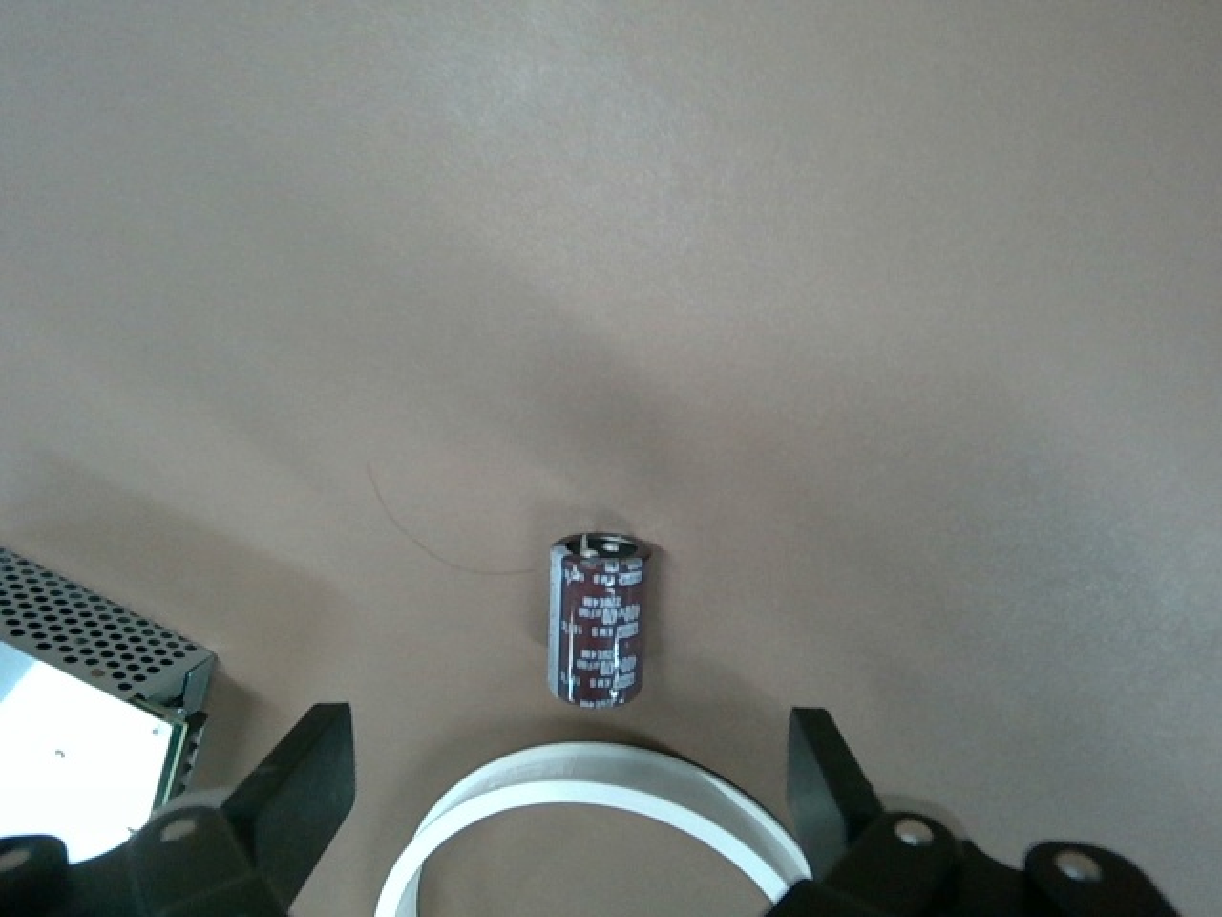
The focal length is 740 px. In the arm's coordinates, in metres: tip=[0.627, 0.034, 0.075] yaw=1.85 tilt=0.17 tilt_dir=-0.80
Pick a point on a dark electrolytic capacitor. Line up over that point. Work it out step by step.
Dark electrolytic capacitor: pixel (600, 568)
Where the gripper would land: (609, 650)
Gap right in the picture ~ -0.002 m
Gap up in the picture ~ 0.026 m
Picture right, in the arm's axes = (cos(yaw), sin(yaw)) = (cos(1.85), sin(1.85)) = (-0.276, 0.961)
Picture up, in the arm's axes = (-sin(yaw), cos(yaw)) = (-0.961, -0.276)
Move = gap right * picture right + gap up * picture up = -0.002 * (-0.276, 0.961) + 0.026 * (-0.961, -0.276) = (-0.024, -0.009) m
Target = tip + move = (0.627, 0.034) + (-0.024, -0.009) = (0.603, 0.025) m
Distance to move = sqrt((-0.024)**2 + (-0.009)**2) = 0.026 m
Lined up to begin with (within 0.02 m)? 0.026 >= 0.02, so no
